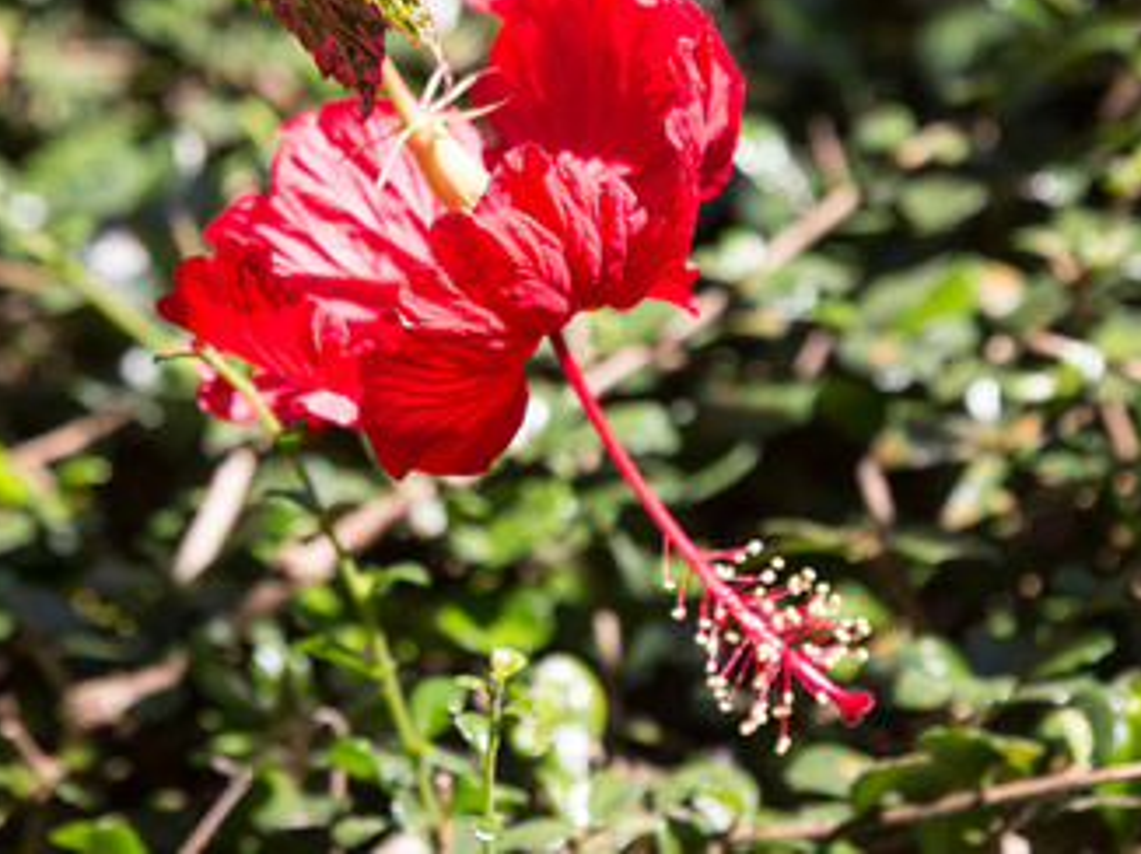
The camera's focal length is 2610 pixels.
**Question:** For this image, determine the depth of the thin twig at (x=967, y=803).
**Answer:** Looks like 47.6cm.

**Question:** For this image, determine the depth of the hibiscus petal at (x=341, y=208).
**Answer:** Looks like 42.5cm.

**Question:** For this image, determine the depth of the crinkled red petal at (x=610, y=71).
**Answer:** Looks like 42.0cm.

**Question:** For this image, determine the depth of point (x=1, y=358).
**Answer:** Looks like 65.7cm.

